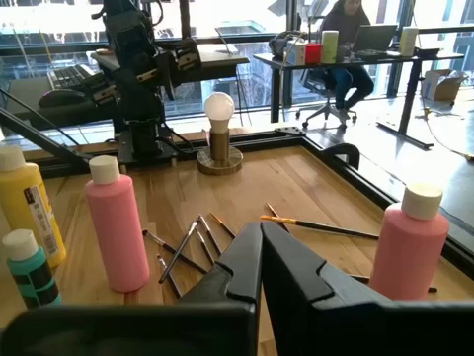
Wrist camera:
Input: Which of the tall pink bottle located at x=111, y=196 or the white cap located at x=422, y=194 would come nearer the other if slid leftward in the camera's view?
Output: The white cap.
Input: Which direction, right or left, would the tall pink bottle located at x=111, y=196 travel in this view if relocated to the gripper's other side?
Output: Right.
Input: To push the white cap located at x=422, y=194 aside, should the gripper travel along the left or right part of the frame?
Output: Right.
